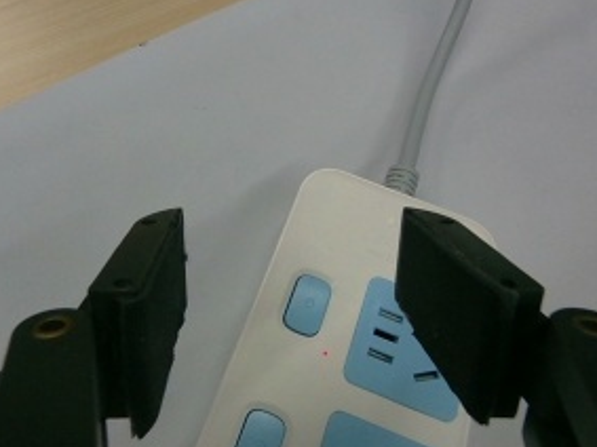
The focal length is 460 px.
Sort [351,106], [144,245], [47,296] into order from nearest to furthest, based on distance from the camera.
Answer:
[144,245] → [47,296] → [351,106]

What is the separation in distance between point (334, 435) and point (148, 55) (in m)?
0.180

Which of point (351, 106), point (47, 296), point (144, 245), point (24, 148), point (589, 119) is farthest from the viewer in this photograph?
point (589, 119)

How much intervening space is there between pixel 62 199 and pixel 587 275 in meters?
0.220

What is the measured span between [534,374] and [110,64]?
0.669 feet

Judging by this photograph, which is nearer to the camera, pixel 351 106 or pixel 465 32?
pixel 351 106

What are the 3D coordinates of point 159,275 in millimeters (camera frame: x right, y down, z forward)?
(-24, 9, 78)

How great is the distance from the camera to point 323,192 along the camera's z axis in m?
0.160

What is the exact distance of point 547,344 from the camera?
0.237ft

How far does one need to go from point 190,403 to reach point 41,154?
117 millimetres

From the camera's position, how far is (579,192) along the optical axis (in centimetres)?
22.2

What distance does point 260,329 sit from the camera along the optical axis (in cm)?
13.8

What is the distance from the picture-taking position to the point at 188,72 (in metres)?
0.210

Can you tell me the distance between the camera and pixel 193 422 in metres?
0.154

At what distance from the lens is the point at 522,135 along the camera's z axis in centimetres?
23.1

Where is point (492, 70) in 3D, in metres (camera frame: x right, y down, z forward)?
(0.100, -0.080, 0.246)

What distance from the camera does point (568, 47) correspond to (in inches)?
10.36

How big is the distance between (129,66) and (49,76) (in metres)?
0.048

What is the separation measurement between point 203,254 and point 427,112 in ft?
0.402

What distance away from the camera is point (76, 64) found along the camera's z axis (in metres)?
0.223

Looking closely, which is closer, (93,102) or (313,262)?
(313,262)

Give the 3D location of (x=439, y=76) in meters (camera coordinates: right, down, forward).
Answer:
(0.069, -0.073, 0.232)

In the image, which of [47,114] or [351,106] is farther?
[351,106]
